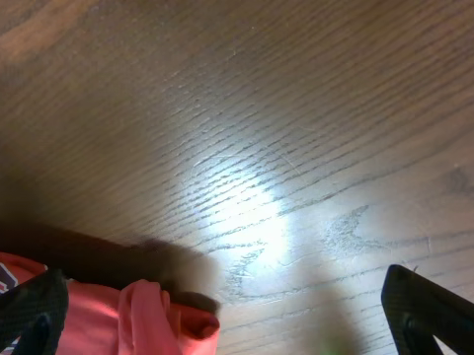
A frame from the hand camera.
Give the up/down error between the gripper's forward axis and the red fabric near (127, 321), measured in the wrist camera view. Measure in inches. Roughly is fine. Down by 4 inches.
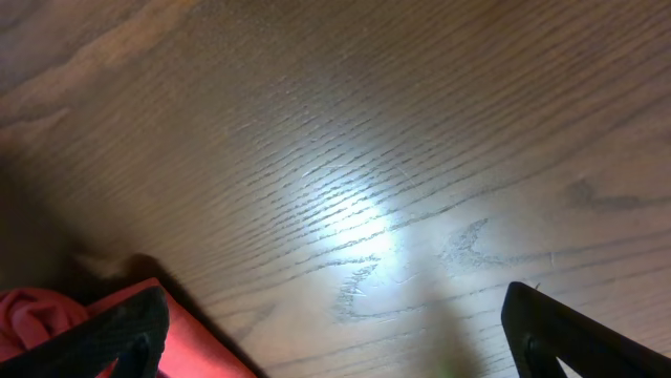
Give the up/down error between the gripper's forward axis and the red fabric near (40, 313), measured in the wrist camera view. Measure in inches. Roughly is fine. Down by 4 inches.
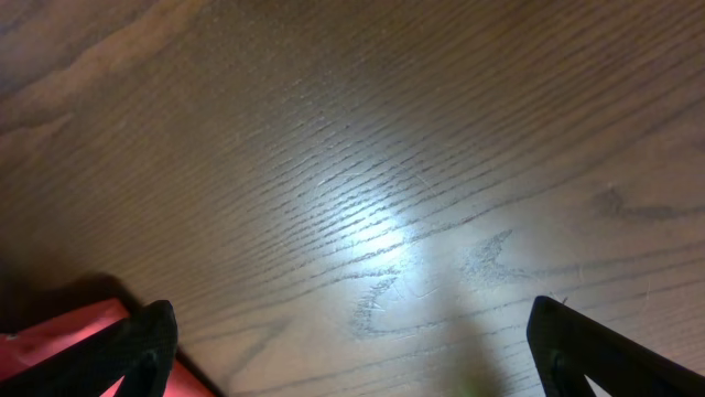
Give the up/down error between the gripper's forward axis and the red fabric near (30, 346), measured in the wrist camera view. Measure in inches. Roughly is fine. Down by 4 inches.
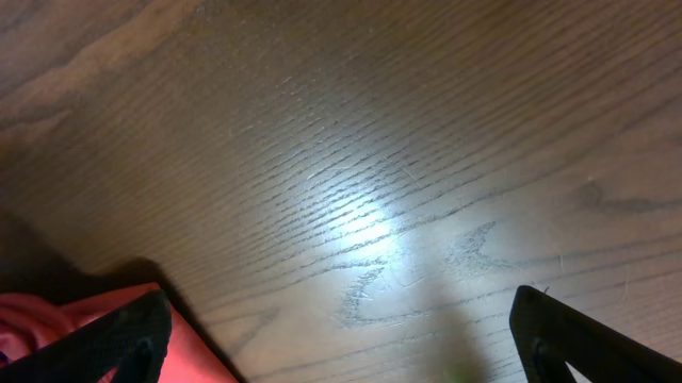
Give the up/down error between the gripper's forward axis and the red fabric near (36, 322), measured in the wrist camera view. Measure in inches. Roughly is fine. Down by 4 inches.
